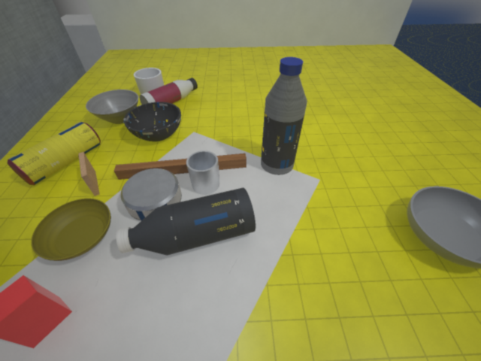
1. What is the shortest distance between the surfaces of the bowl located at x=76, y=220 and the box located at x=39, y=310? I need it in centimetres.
3.5
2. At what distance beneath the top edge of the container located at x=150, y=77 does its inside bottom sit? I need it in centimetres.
5.2
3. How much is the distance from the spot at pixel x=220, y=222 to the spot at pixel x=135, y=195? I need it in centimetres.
14.1
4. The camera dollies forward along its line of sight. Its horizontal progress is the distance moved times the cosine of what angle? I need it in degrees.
46
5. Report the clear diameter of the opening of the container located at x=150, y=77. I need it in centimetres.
5.8
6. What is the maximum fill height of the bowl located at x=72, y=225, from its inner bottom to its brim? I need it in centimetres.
2.1
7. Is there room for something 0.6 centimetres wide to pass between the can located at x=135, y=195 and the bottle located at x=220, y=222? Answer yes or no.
yes
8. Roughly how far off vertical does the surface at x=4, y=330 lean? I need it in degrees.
0
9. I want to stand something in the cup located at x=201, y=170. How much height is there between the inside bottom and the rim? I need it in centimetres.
4.9
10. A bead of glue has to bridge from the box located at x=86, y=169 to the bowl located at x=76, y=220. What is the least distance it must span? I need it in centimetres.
2.7
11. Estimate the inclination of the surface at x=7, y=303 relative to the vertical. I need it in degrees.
90
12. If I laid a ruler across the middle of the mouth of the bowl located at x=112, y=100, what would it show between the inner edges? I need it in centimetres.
10.2
